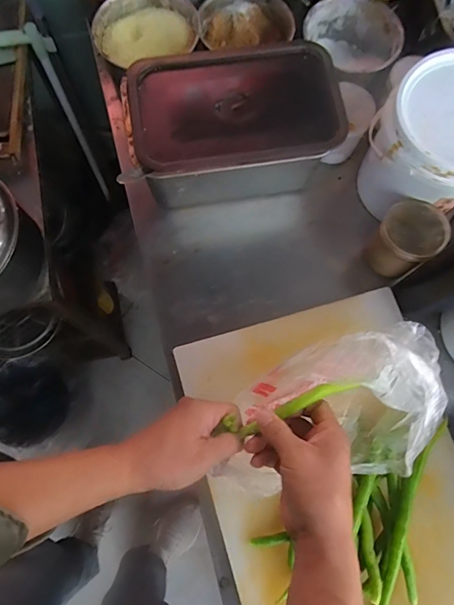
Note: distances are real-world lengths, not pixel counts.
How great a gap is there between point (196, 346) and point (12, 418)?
71.0cm

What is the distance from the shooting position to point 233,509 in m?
0.540

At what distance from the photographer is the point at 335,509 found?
346 mm

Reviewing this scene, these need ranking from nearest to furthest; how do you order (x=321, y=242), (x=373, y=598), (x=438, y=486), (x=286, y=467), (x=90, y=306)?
(x=286, y=467) → (x=373, y=598) → (x=438, y=486) → (x=321, y=242) → (x=90, y=306)

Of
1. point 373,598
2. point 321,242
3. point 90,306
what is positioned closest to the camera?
point 373,598

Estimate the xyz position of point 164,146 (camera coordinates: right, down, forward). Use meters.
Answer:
(-0.079, -0.197, 0.530)

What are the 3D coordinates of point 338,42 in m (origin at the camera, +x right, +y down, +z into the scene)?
(0.190, -0.442, 0.717)

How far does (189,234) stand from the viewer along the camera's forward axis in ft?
2.085

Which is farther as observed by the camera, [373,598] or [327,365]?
[373,598]

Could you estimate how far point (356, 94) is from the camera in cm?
60.8

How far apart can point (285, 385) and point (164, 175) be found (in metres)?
0.297

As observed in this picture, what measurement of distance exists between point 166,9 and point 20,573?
92.3 cm

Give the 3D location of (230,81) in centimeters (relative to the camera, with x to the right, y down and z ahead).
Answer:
(0.5, -29.2, 55.6)

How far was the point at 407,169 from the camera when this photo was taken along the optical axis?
1.694ft

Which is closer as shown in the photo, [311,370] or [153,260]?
[311,370]

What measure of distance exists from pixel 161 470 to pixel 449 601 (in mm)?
424

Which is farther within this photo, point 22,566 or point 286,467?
point 22,566

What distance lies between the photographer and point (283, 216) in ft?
2.065

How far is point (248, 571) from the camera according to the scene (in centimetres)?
52.3

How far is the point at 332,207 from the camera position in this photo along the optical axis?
0.655 m

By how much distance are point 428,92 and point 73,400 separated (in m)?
0.968

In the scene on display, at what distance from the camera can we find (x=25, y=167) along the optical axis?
0.739 metres

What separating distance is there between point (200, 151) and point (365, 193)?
0.920ft
